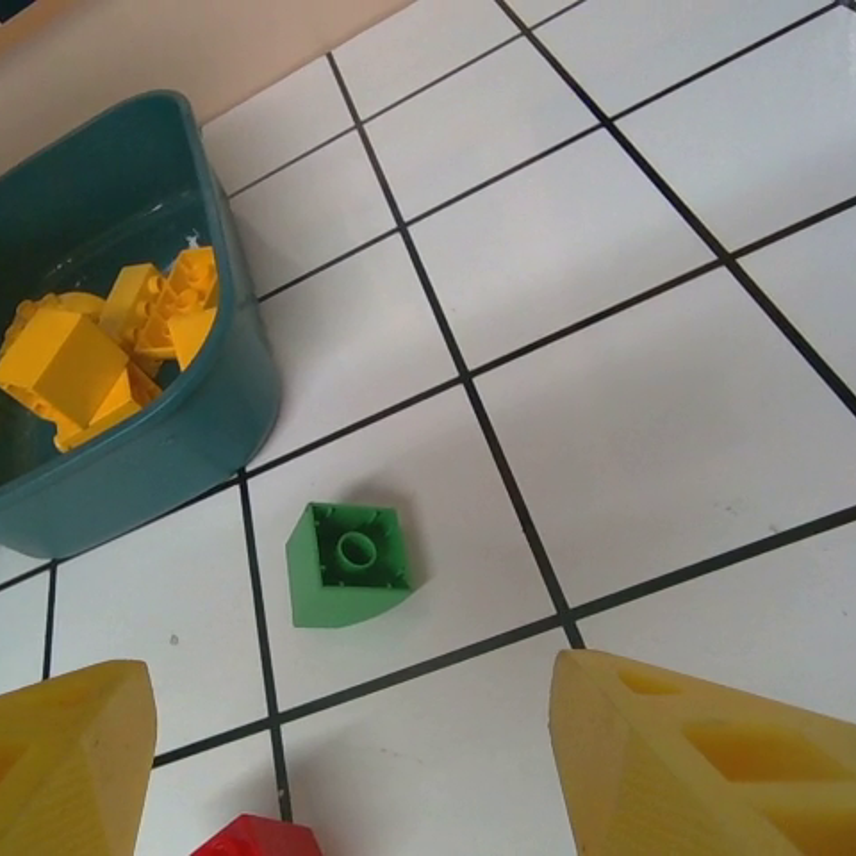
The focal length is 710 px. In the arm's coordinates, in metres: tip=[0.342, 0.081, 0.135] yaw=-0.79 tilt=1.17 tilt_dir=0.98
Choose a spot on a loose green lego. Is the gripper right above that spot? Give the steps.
Loose green lego: pixel (352, 562)
Spot straight below the gripper: (554, 830)
Offset right in the picture ≈ -0.048 m
Offset up in the picture ≈ 0.081 m
Picture right, in the arm's axes = (cos(yaw), sin(yaw)) = (cos(-0.79), sin(-0.79)) = (0.704, -0.710)
Picture up, in the arm's axes = (-sin(yaw), cos(yaw)) = (0.710, 0.704)
Move = offset right × picture right + offset up × picture up = -0.048 × (0.704, -0.710) + 0.081 × (0.710, 0.704) = (0.024, 0.091) m
New position = tip + move = (0.342, 0.081) + (0.024, 0.091) = (0.366, 0.172) m
Distance to move = √(0.024² + 0.091²) = 0.094 m
Lined up (within 0.02 m)? 0.094 ≥ 0.02, so no
